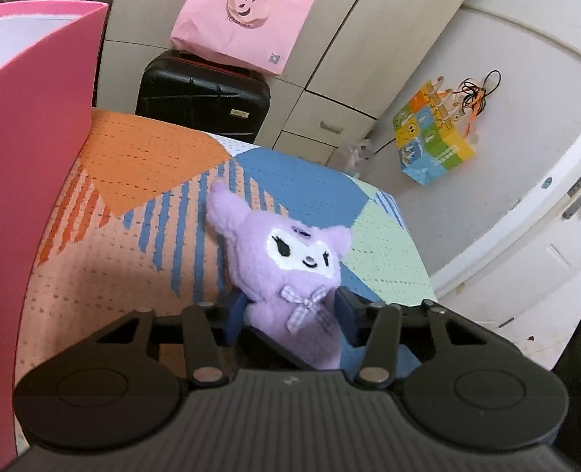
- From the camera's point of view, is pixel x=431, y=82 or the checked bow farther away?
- Pixel x=431, y=82
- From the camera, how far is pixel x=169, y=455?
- 3.5 centimeters
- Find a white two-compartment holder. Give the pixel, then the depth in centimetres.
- Not in view
